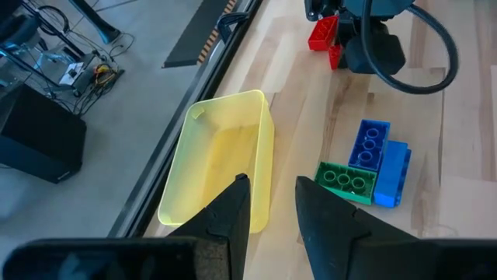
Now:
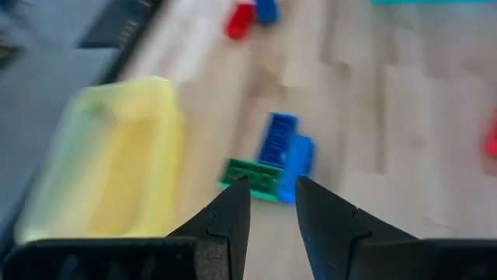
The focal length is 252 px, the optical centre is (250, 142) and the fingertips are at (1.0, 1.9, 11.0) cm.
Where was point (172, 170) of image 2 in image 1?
[268, 171]
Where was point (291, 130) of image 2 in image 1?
[383, 136]
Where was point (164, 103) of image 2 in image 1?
[261, 112]
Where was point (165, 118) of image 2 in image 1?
[263, 125]
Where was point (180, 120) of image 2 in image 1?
[274, 128]
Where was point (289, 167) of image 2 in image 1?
[382, 171]
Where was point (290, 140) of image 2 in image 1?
[383, 145]
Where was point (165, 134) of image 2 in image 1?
[265, 139]
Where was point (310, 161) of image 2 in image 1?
[406, 166]
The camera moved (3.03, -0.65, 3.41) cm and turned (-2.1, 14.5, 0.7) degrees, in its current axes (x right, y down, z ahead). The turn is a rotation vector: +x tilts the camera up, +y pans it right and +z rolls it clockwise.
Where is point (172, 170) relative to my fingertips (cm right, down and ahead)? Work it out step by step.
Match in image 1: (268, 171)
Lens distortion: small
With the camera's turn undone = (268, 171) rotated by (2.1, -14.5, -0.7) degrees = (204, 162)
Shift in x = 204 - 172 = 32 px
Pixels from centre = 204 - 250 = -46 px
Depth = (focal length * move right - pixels from centre * move ahead) / shift = (252 * 3.03 - (-46) * 3.41) / 32 = (763.56 - (-156.86)) / 32 = 920.42 / 32 = 28.8 cm
Right of the camera = (x - centre x) * depth / focal length = (172 - 250) * 28.8 / 252 = -8.9 cm
Down from the camera = (y - centre y) * depth / focal length = (170 - 142) * 28.8 / 252 = 3.2 cm
Offset = (right, down, depth) - fingertips = (-8.9, 3.2, 28.8) - (1.0, 1.9, 11.0) = (-9.9, 1.3, 17.8) cm
If I closed now, would that point be between the fingertips? no
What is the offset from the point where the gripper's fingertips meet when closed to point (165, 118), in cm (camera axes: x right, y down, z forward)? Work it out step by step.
Match in image 1: (263, 125)
Lens distortion: small
With the camera's turn undone = (263, 125) rotated by (2.1, -14.5, -0.7) degrees = (198, 115)
Shift in x = 198 - 165 = 33 px
Pixels from centre = 198 - 250 = -52 px
Depth = (focal length * move right - pixels from centre * move ahead) / shift = (252 * 3.03 - (-52) * 3.41) / 33 = (763.56 - (-177.32)) / 33 = 940.88 / 33 = 28.5 cm
Right of the camera = (x - centre x) * depth / focal length = (165 - 250) * 28.5 / 252 = -9.6 cm
Down from the camera = (y - centre y) * depth / focal length = (118 - 142) * 28.5 / 252 = -2.7 cm
Offset = (right, down, depth) - fingertips = (-9.6, -2.7, 28.5) - (1.0, 1.9, 11.0) = (-10.6, -4.6, 17.5) cm
If I closed now, would that point be between the fingertips? no
